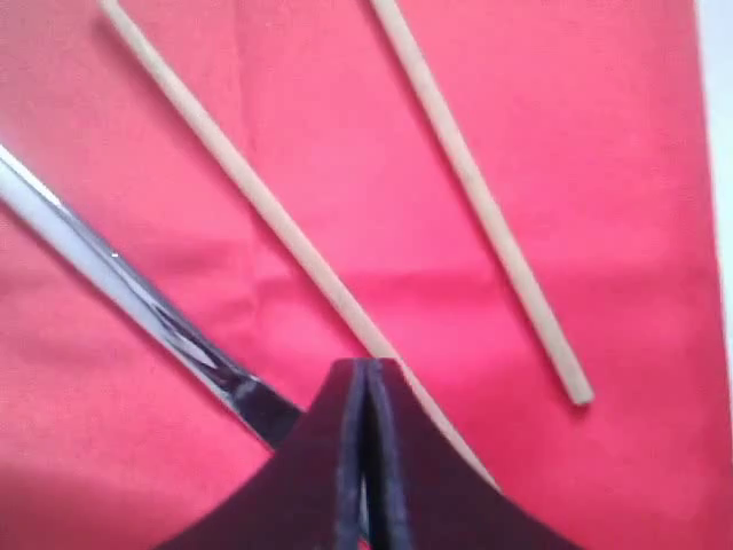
[request] Report the depth value at pixel (533,463). Give it in meters.
[reply] 0.179 m
[request] Report the depth value at pixel (624,154). Give it in meters.
[reply] 0.195 m
[request] Report the depth value at pixel (243,159). Give it in meters.
[reply] 0.169 m
[request] Report the depth value at pixel (306,336). Give it in meters.
[reply] 0.169 m
[request] Report the depth value at pixel (150,96). Give it in meters.
[reply] 0.167 m
[request] Report the depth value at pixel (49,400). Give it in meters.
[reply] 0.155 m
[request] Find the depth of pixel (554,262). Give it in meters.
[reply] 0.186 m
